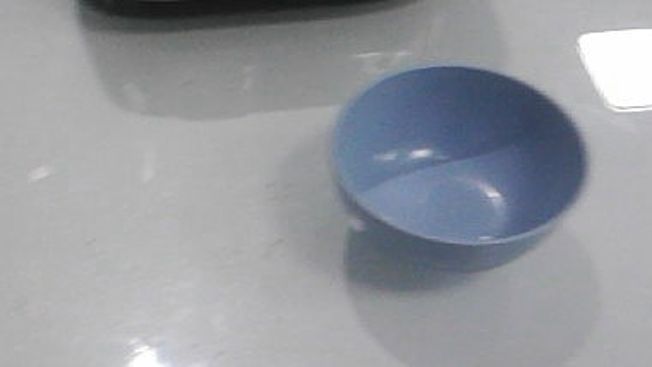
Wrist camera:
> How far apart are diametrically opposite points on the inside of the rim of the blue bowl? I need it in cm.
13.0
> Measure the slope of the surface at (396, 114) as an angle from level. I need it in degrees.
67
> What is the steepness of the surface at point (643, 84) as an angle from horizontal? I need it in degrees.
1
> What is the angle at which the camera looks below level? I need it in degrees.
46
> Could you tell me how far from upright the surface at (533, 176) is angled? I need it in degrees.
31
